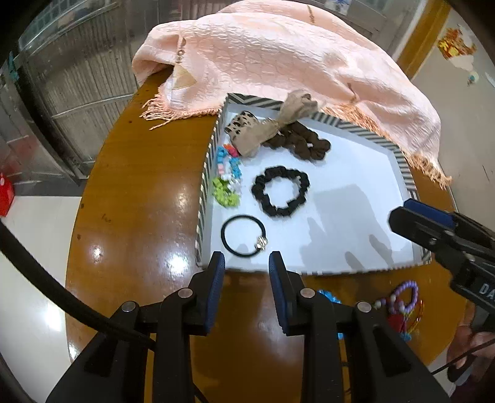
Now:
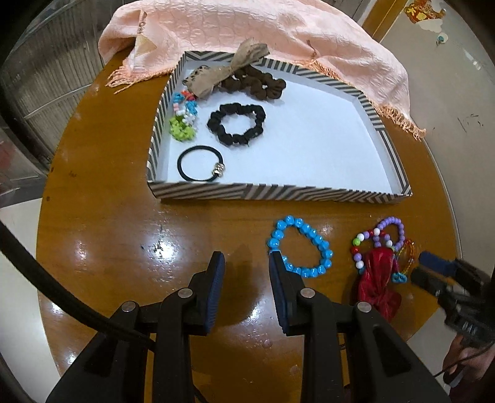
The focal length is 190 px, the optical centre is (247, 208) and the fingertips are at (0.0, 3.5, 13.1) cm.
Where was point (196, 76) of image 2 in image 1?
[240, 128]
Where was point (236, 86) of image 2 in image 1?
[281, 141]
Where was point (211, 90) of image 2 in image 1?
[257, 150]
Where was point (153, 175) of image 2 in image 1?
[200, 252]
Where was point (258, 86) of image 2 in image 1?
[303, 146]
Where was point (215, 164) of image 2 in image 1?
[258, 237]
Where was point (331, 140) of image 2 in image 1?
[366, 206]
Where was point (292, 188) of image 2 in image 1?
[329, 274]
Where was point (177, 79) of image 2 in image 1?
[220, 129]
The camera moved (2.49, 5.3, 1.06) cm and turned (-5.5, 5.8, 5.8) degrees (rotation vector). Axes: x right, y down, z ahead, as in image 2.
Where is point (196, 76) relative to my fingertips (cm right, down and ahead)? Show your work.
In image 1: (240, 128)
Lens distortion: too large to triangulate
Depth ≈ 19.1 cm
Right of the camera ≈ -6.5 cm
Down from the camera ≈ -16.5 cm
Offset = (right, down, depth) − fingertips = (-6.5, -16.5, 19.1) − (0.0, 3.5, 13.1) = (-6.5, -20.0, 6.0) cm
Between the fingers? no
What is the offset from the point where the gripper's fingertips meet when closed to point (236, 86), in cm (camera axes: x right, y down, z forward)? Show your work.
In image 1: (281, 141)
Lens distortion: too large to triangulate
Depth ≈ 21.4 cm
Right of the camera ≈ -1.5 cm
Down from the camera ≈ -16.1 cm
Offset = (right, down, depth) − fingertips = (-1.5, -16.1, 21.4) − (0.0, 3.5, 13.1) = (-1.5, -19.6, 8.3) cm
Between the fingers? no
